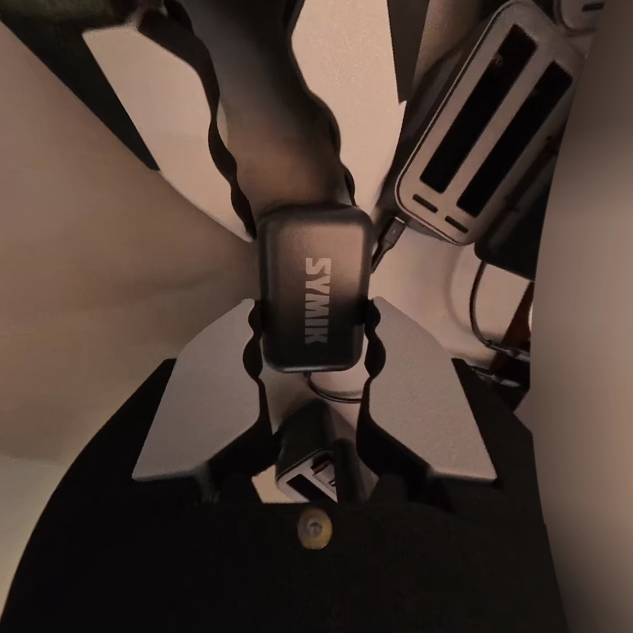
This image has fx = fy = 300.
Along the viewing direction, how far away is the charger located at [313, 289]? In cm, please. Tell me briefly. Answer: Along the camera's viewing axis, the charger located at [313, 289] is 12.4 centimetres out.
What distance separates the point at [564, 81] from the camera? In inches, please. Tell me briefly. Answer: Looking through the camera, the point at [564, 81] is about 4.5 inches away.
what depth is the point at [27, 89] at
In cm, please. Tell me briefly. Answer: Looking through the camera, the point at [27, 89] is about 13.6 centimetres away.
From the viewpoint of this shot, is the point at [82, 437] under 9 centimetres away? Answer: No
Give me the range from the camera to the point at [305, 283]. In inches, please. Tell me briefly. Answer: The point at [305, 283] lies at roughly 4.8 inches from the camera.
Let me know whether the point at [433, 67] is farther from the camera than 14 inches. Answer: No
